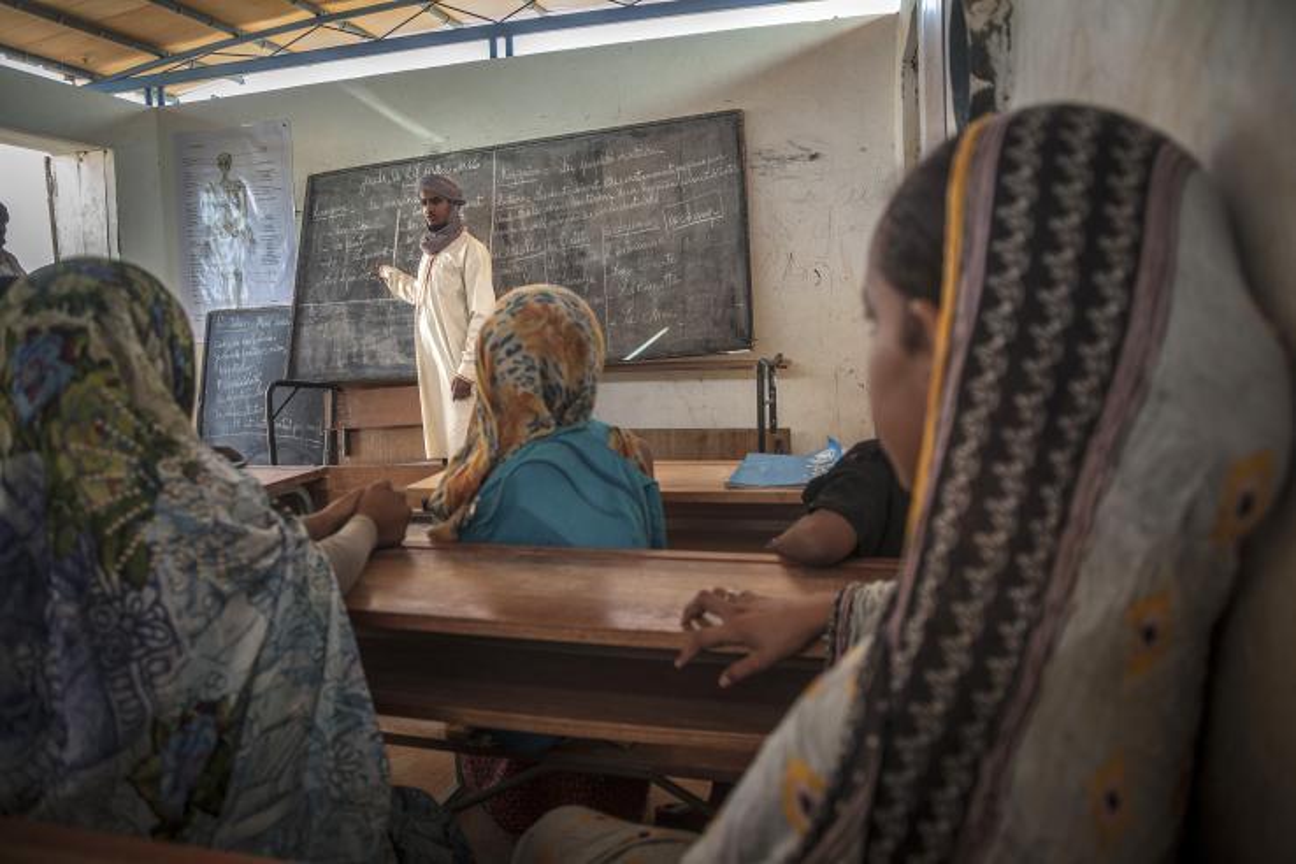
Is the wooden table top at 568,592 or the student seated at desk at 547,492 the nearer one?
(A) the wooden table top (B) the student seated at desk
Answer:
A
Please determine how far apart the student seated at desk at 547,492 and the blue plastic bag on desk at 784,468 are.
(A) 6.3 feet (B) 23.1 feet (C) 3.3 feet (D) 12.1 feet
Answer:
C
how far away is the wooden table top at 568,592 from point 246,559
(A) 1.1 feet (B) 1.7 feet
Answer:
B
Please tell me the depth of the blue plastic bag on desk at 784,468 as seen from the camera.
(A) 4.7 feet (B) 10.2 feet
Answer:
B
